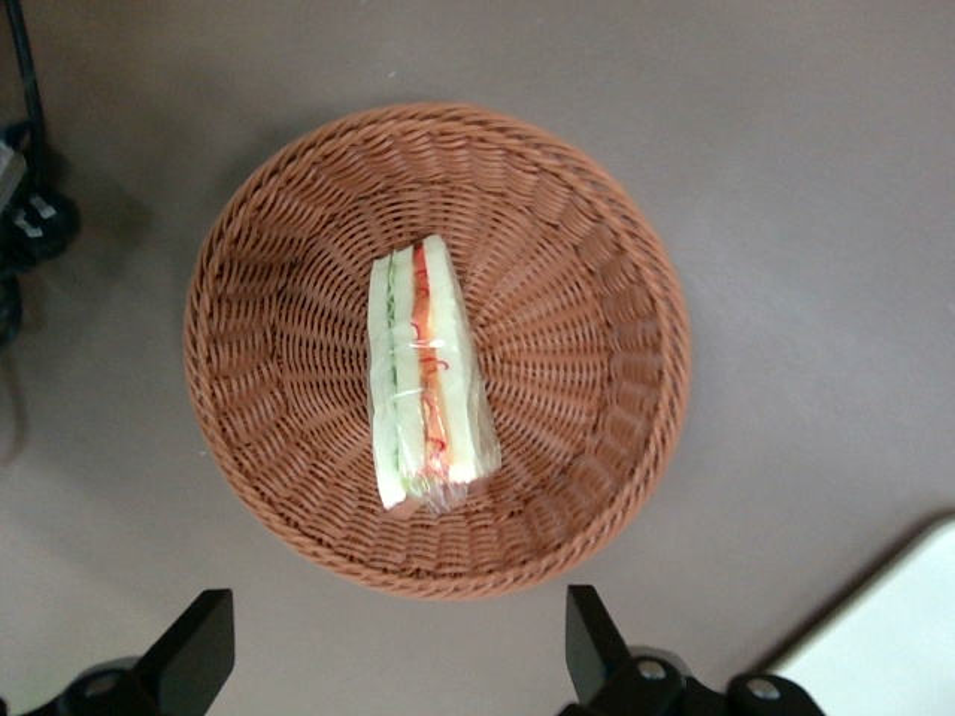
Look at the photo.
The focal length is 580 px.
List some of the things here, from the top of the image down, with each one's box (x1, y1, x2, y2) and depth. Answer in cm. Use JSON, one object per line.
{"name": "brown wicker basket", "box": [185, 104, 689, 598], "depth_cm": 36.2}
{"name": "wrapped sandwich", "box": [367, 236, 501, 515], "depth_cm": 27.6}
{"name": "white rectangular board", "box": [767, 519, 955, 716], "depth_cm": 39.8}

